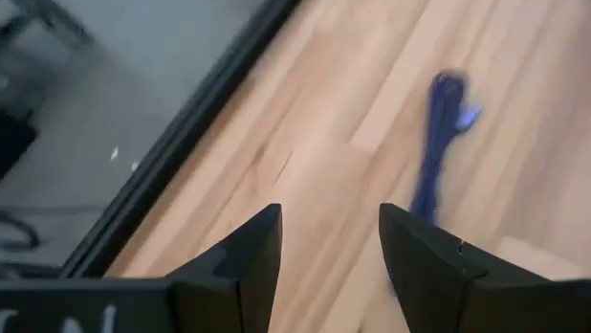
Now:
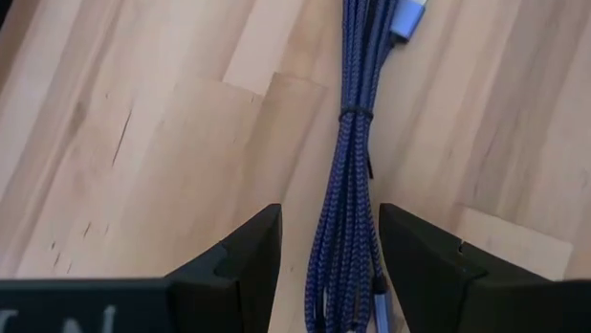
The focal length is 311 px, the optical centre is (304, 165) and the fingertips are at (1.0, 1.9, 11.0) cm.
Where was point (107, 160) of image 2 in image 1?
[272, 179]
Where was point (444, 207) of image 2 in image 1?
[487, 234]
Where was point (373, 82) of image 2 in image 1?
[444, 147]
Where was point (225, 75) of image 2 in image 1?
[351, 140]
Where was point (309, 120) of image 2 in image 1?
[399, 173]
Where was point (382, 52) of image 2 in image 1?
[449, 133]
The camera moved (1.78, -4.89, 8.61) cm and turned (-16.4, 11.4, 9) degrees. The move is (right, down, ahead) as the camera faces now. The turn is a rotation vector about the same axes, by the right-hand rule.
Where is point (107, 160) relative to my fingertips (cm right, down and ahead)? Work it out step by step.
In image 1: (272, 179)
Lens distortion: small
With the camera's turn undone = (272, 179) rotated by (16.4, -11.4, -9) degrees = (201, 98)
Shift in x = 201 - 107 = 94 px
Pixels from centre = 201 - 304 = -103 px
Depth = (focal length * move right - pixels from centre * move ahead) / shift = (311 * 1.78 - (-103) * 8.61) / 94 = (553.58 - (-886.83)) / 94 = 1440.41 / 94 = 15.3 cm
Right of the camera = (x - centre x) * depth / focal length = (107 - 304) * 15.3 / 311 = -9.7 cm
Down from the camera = (y - centre y) * depth / focal length = (160 - 165) * 15.3 / 311 = -0.2 cm
Offset = (right, down, depth) - fingertips = (-9.7, -0.2, 15.3) - (1.0, 1.9, 11.0) = (-10.7, -2.1, 4.3) cm
Between the fingers? no
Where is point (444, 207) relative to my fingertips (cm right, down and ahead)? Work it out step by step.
In image 1: (487, 234)
Lens distortion: small
With the camera's turn undone = (487, 234) rotated by (16.4, -11.4, -9) degrees = (411, 120)
Shift in y = 120 - 207 = -87 px
Pixels from centre = 120 - 165 = -45 px
Depth = (focal length * move down - pixels from centre * move ahead) / shift = (311 * (-4.89) - (-45) * 8.61) / (-87) = (-1520.79 - (-387.45)) / (-87) = -1133.34 / (-87) = 13.0 cm
Right of the camera = (x - centre x) * depth / focal length = (444 - 304) * 13.0 / 311 = 5.9 cm
Down from the camera = (y - centre y) * depth / focal length = (207 - 165) * 13.0 / 311 = 1.8 cm
Offset = (right, down, depth) - fingertips = (5.9, 1.8, 13.0) - (1.0, 1.9, 11.0) = (4.9, -0.1, 2.0) cm
Between the fingers? no
